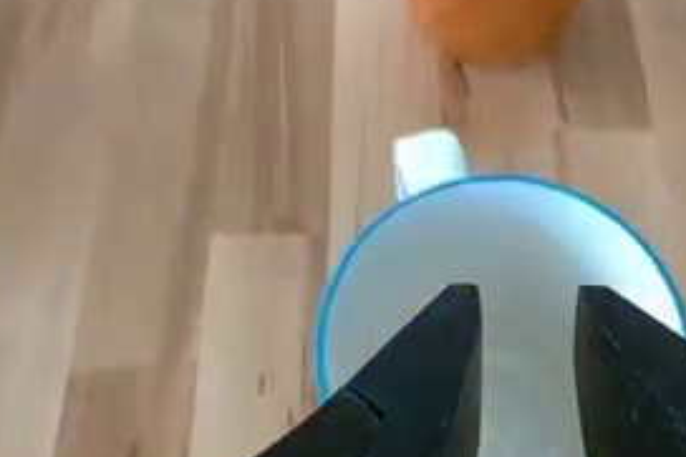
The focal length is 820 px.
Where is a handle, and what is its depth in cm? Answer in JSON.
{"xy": [427, 152], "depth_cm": 22.3}
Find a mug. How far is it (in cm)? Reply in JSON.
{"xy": [500, 233], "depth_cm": 20.8}
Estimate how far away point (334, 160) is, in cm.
32.4
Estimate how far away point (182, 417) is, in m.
0.273
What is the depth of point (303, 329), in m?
0.290
